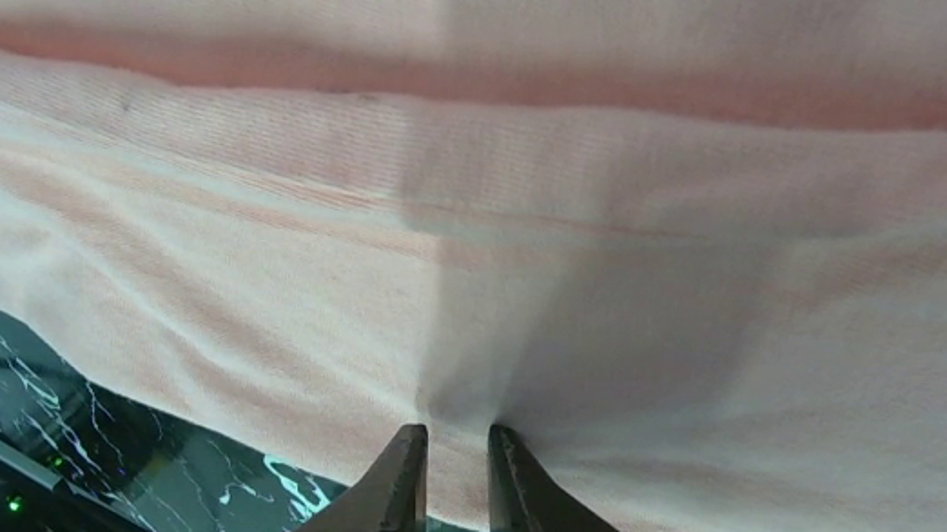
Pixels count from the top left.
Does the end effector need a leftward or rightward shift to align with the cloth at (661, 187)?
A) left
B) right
B)
